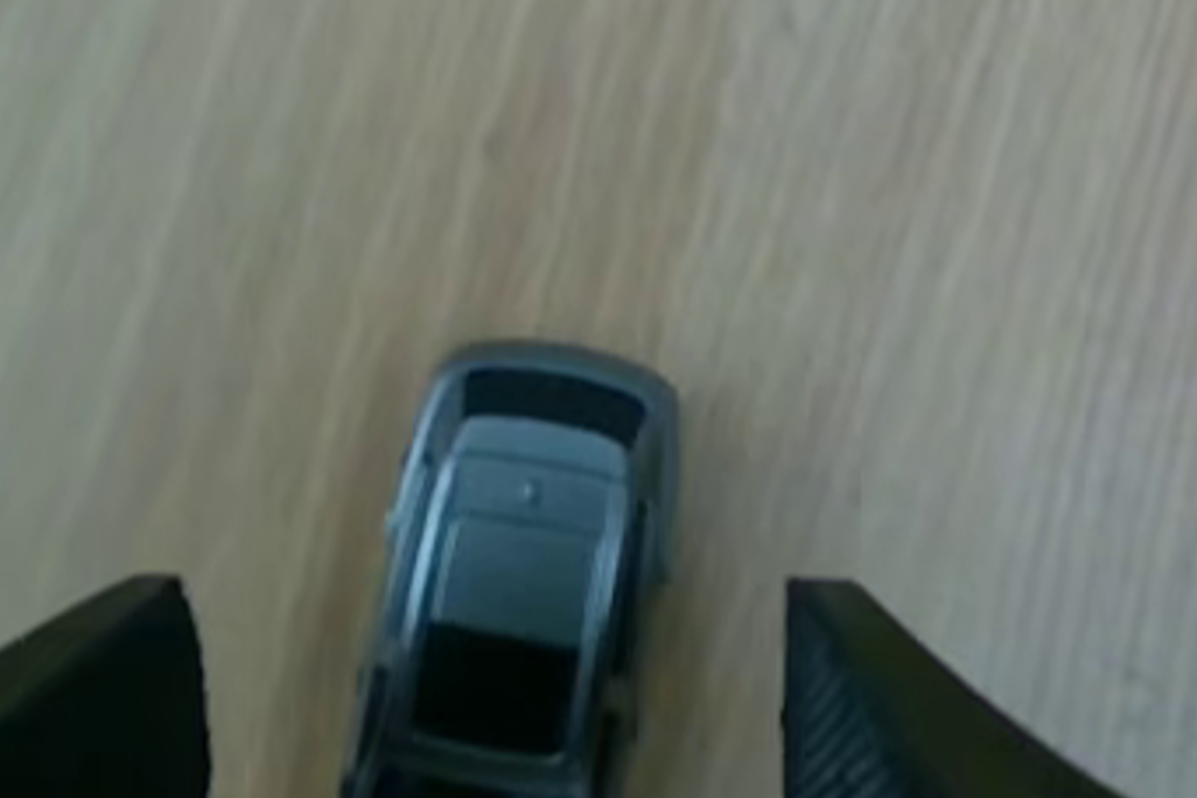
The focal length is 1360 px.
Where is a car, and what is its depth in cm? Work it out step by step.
Pixel: (533, 519)
Edge pixels: (362, 681), (634, 732)
Apparent size = √((634 - 362)² + (732 - 681)²) = 277 px
True size ≈ 2.5 cm
Distance = focal length × true size / apparent size = 1360 × 2.5 / 277 = 12.3 cm
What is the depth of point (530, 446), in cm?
12.6
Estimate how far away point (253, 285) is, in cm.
14.4
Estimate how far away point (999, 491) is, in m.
0.149
